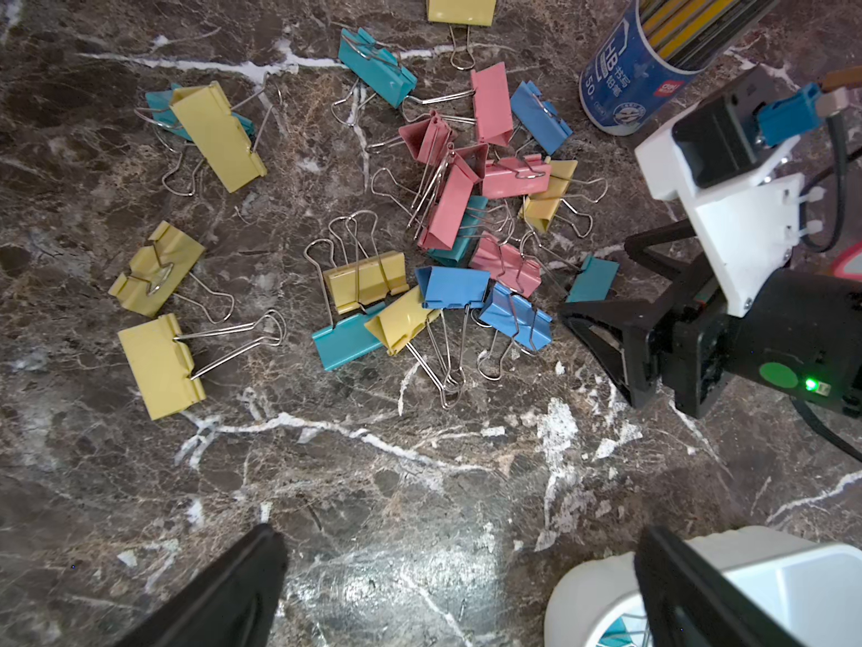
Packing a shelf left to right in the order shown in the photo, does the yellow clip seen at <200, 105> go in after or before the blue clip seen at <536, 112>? Before
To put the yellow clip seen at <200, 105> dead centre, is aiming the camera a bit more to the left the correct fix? Yes
